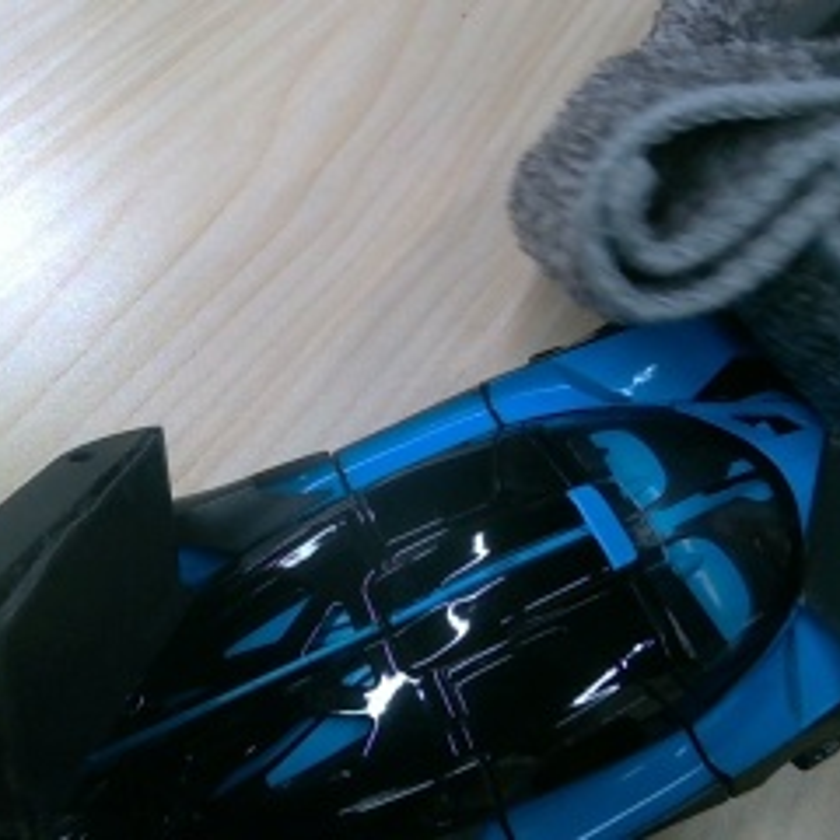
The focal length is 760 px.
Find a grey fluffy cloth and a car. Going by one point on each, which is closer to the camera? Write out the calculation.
Grey fluffy cloth: at (743, 183), depth ≈ 9.8 cm
Car: at (502, 645), depth ≈ 7.6 cm
Comparison: 7.6 < 9.8
Answer: car
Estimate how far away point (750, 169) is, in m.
0.098
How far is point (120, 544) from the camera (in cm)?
7.4
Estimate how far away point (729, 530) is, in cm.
9.4
